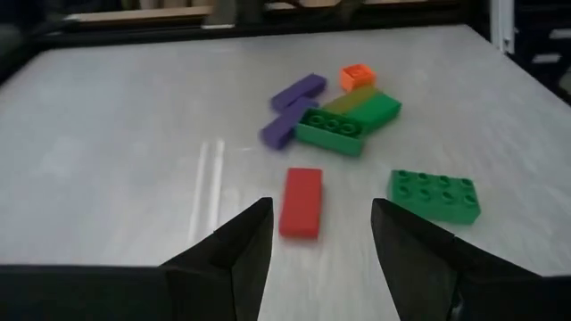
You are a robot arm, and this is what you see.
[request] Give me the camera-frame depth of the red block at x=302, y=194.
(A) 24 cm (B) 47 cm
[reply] A
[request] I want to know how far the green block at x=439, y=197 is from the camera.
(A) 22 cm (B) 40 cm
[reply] A
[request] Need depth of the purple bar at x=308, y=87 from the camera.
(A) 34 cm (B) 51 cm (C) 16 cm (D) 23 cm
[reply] A
